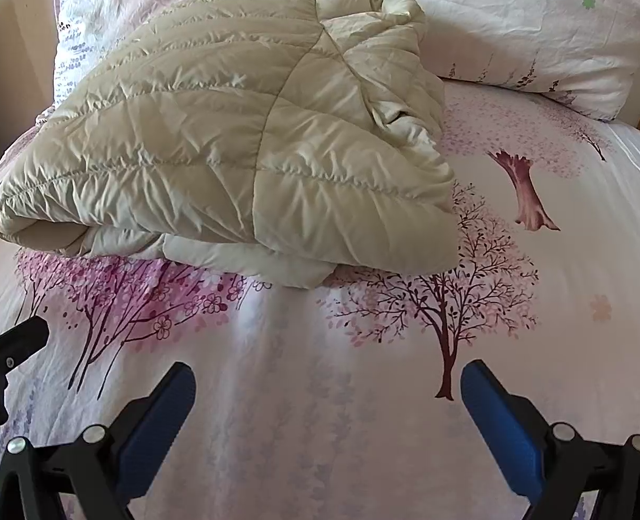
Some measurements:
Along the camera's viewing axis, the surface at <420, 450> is 111 mm out.
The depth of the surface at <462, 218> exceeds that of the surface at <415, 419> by 73 mm.
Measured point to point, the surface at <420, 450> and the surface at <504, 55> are 410 mm apart.
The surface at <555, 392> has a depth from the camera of 118 mm.
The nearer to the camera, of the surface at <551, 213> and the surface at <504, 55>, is the surface at <551, 213>.
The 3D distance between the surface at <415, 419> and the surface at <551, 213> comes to 184 mm.
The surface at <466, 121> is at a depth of 276 mm.
